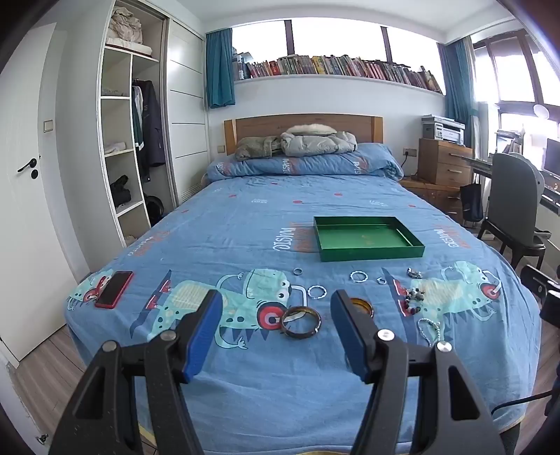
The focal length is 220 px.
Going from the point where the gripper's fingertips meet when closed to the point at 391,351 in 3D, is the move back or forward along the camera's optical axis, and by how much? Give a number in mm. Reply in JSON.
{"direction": "back", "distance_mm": 69}

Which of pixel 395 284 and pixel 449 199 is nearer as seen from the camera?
pixel 395 284

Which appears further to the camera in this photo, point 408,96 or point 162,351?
point 408,96

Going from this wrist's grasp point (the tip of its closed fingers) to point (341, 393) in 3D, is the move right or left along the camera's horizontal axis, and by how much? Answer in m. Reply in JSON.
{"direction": "right", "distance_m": 0.091}

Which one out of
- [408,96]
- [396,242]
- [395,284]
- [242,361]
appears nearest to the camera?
[242,361]

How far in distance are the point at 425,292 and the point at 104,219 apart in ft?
4.67

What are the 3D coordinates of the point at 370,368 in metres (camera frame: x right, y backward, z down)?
(0.033, -0.060, 0.047)

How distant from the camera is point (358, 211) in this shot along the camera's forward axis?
845 millimetres

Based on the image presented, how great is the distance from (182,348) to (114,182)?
1.51 metres

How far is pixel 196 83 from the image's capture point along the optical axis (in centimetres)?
163.2

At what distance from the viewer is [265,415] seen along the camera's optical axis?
203 millimetres

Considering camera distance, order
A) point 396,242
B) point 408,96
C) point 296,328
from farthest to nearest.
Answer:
point 408,96, point 396,242, point 296,328

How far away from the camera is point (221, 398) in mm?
222

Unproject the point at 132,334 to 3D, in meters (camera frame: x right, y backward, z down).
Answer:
(-0.296, -0.334, 0.201)

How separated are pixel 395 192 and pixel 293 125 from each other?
47.93 inches

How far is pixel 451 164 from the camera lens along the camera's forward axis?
1446 mm

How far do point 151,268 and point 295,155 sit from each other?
51.83 inches

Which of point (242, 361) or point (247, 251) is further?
point (247, 251)

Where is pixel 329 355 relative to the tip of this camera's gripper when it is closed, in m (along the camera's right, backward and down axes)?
(0.086, -0.173, 0.159)

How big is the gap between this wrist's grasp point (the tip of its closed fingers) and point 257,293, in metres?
0.33

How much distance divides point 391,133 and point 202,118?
194.5cm

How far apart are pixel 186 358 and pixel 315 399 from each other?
10.15 inches

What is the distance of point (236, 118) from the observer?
1934mm

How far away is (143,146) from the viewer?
1.24 meters

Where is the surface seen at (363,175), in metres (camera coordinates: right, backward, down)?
(0.672, -1.529, -0.465)

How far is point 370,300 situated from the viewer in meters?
0.40

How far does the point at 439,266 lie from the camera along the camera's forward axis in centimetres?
44.8
